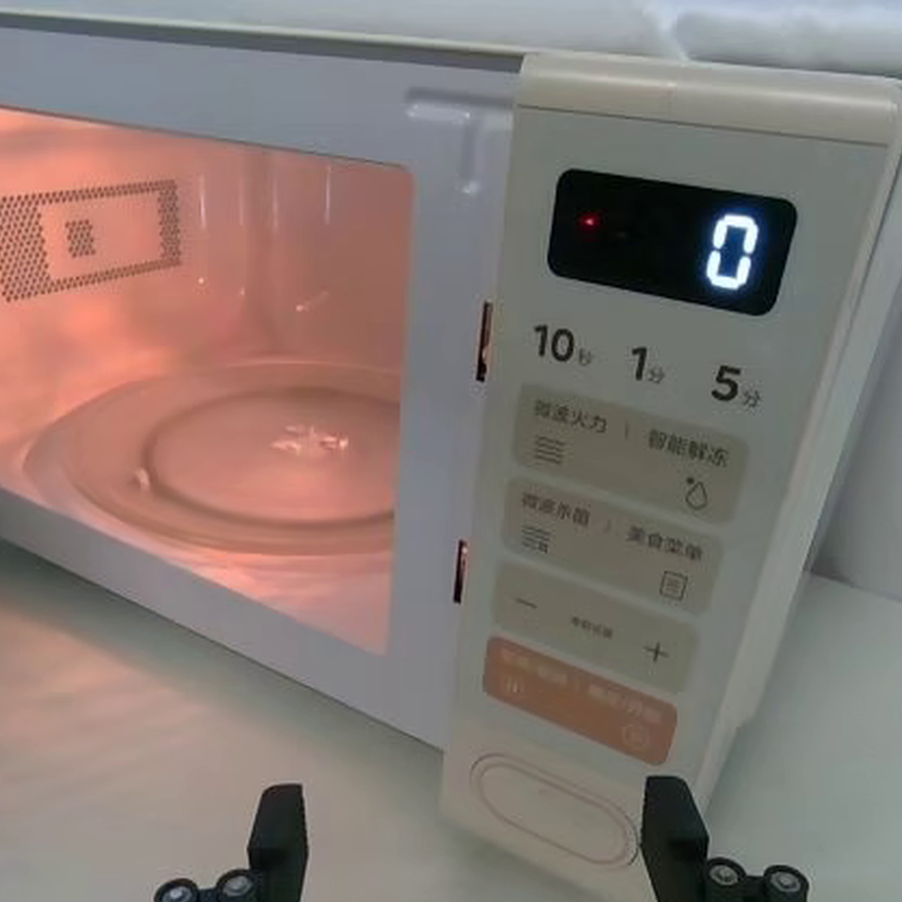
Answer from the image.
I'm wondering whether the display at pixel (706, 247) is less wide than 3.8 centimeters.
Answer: Yes.
